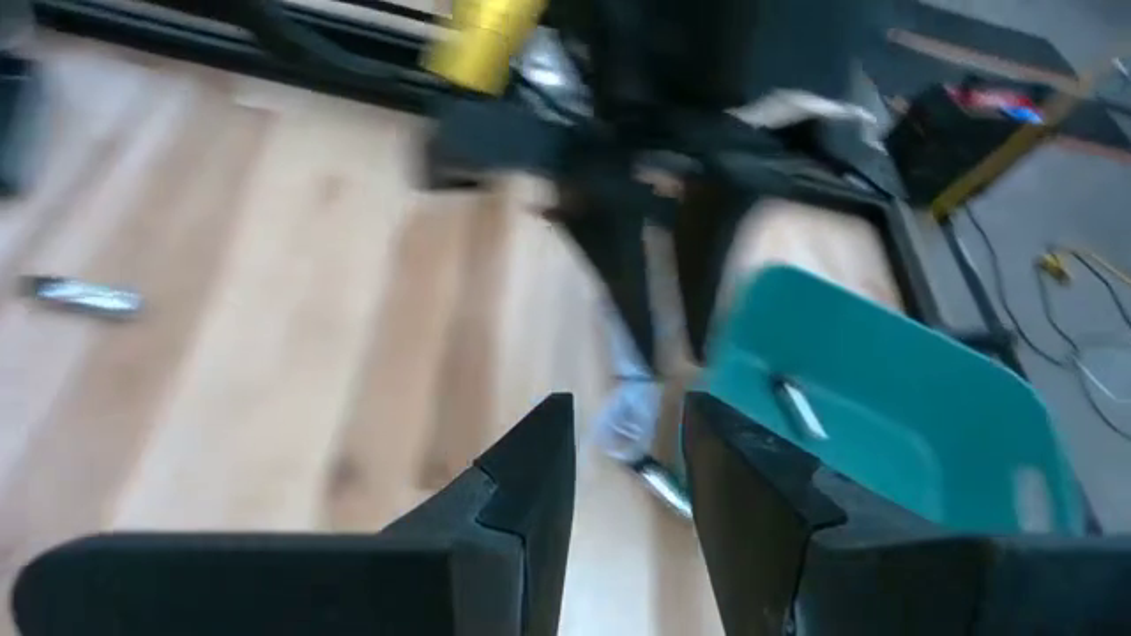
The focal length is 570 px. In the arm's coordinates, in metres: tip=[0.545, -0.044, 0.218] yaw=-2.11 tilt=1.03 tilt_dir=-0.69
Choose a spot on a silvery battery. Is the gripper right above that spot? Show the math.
Silvery battery: at (64, 292)
Going straight down, the gripper lands at: (482, 618)
Gap right in the image ≈ -0.238 m
Gap up in the image ≈ 0.140 m
Image right, in the arm's axes = (cos(yaw), sin(yaw)) = (cos(-2.11), sin(-2.11)) = (-0.513, -0.858)
Image up, in the arm's axes = (-sin(yaw), cos(yaw)) = (0.858, -0.513)
Move = gap right · image right + gap up · image up = -0.238 · (-0.513, -0.858) + 0.140 · (0.858, -0.513) = (0.242, 0.132) m
New position = tip + move = (0.545, -0.044) + (0.242, 0.132) = (0.787, 0.088) m
Length of the move = √(0.242² + 0.132²) = 0.276 m
Lined up (within 0.02 m)? 0.276 ≥ 0.02, so no
